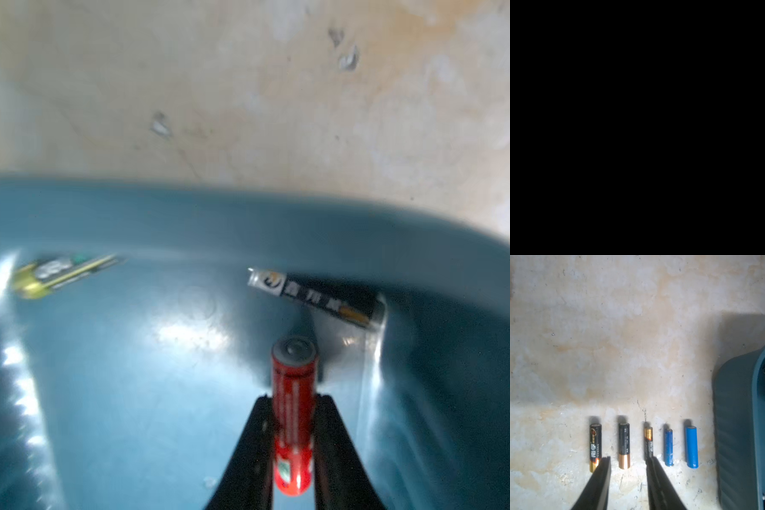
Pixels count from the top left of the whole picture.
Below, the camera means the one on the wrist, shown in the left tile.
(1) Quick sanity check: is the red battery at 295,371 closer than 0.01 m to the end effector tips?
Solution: No.
